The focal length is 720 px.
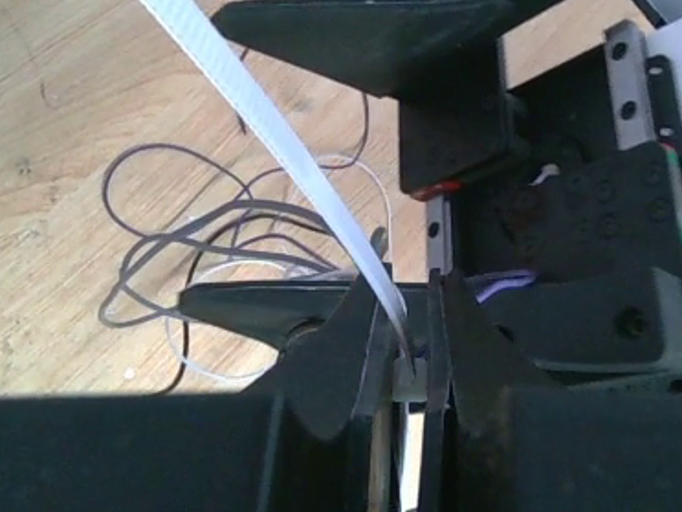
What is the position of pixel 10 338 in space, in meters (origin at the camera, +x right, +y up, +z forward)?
(-0.168, -0.041, 0.388)

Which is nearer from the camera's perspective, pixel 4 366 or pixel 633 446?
pixel 633 446

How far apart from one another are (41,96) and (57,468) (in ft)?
1.350

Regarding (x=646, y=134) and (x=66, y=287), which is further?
(x=66, y=287)

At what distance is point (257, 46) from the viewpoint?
0.758 feet

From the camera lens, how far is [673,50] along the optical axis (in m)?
0.190

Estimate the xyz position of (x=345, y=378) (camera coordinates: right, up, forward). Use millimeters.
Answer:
(1, -15, 88)

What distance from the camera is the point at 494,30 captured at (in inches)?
8.74

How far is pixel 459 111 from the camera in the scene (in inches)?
9.38

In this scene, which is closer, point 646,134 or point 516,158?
point 646,134

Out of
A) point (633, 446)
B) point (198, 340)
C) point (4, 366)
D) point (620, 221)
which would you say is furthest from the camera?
point (198, 340)

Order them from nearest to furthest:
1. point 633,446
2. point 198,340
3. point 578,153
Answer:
point 633,446, point 578,153, point 198,340

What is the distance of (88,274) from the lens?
40.5 centimetres

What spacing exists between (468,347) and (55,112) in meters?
0.367

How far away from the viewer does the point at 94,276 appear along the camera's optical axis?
40.7 centimetres

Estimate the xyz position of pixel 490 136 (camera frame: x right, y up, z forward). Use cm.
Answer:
(4.8, 3.8, 22.5)

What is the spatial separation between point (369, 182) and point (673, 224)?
0.318m

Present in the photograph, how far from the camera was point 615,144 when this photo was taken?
202 millimetres

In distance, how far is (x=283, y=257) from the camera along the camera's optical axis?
0.449m

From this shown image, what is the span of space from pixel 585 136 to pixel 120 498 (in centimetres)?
20.2

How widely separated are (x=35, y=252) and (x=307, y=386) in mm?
349

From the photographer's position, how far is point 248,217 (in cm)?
44.4

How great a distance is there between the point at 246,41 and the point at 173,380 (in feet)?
0.792
